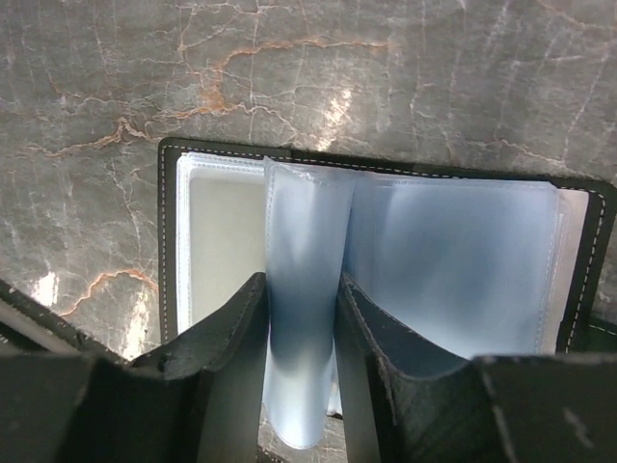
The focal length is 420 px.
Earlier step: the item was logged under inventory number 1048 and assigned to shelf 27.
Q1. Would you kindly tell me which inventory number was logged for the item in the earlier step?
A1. Inventory number 1048

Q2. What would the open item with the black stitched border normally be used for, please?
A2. Storing cards or similar flat items

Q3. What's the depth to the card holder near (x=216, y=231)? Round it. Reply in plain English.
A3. I'd say 17 centimeters.

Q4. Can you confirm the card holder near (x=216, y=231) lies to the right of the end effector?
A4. no

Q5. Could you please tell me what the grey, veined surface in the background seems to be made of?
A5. Marble or similar stone

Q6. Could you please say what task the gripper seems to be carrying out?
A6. The gripper seems to be turning or handling a clear plastic sleeve in an open black-edged holder.

